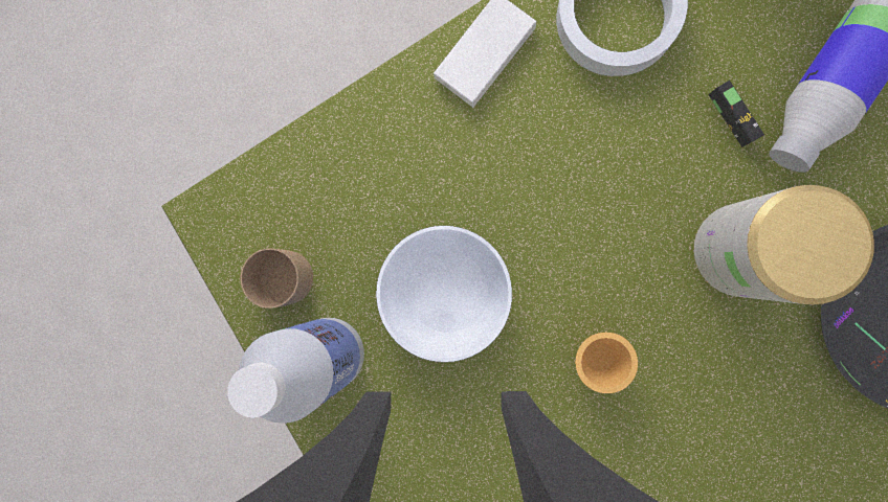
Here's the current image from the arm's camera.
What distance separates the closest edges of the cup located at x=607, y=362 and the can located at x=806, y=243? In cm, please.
8.0

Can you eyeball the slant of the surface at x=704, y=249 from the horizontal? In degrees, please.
90

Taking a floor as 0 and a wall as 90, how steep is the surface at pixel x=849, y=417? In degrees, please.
0

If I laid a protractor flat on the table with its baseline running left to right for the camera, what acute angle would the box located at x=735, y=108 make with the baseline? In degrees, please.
60

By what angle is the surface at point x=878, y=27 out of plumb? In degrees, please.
73

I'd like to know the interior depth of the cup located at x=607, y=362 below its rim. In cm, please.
3.1

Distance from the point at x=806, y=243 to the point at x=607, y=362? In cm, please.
17.3

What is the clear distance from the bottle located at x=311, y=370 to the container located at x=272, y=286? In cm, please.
2.0

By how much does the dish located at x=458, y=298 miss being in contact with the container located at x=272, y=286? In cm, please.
6.3

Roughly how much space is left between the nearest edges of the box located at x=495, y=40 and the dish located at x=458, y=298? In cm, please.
10.5

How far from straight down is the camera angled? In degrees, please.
6

